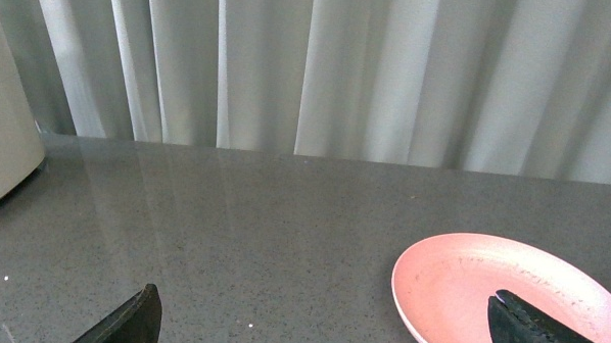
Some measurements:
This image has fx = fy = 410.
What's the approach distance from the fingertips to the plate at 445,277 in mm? 294 millimetres
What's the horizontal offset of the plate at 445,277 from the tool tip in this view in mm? right: 180 millimetres
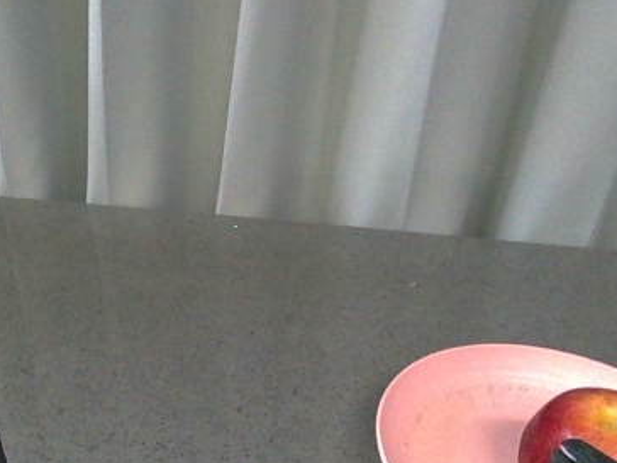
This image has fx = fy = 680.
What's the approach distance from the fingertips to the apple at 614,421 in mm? 208 millimetres
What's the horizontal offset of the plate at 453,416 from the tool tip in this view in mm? right: 162 millimetres
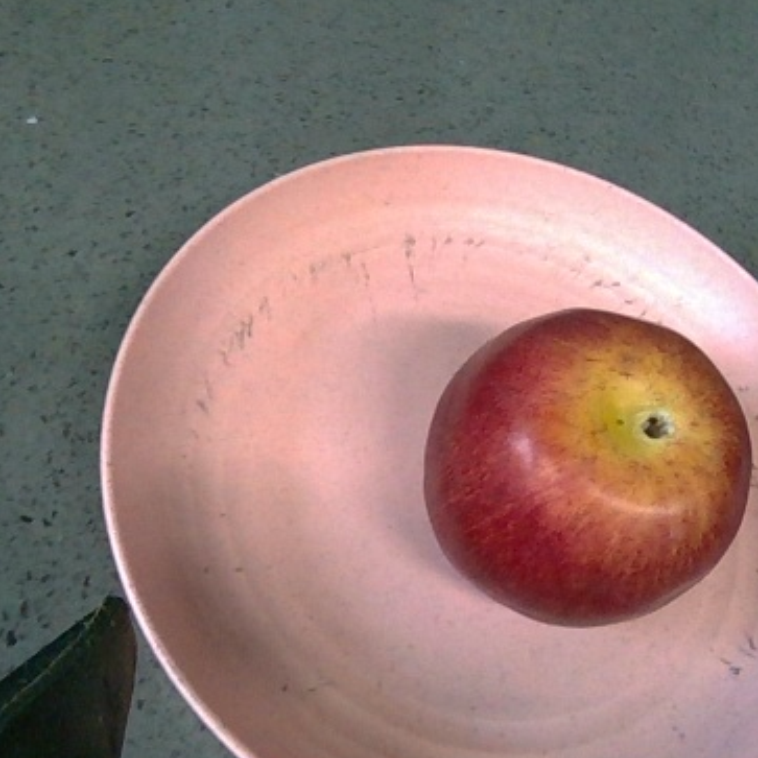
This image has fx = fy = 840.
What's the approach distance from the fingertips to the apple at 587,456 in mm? 82 millimetres
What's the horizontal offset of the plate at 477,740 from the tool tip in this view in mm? right: 15 millimetres
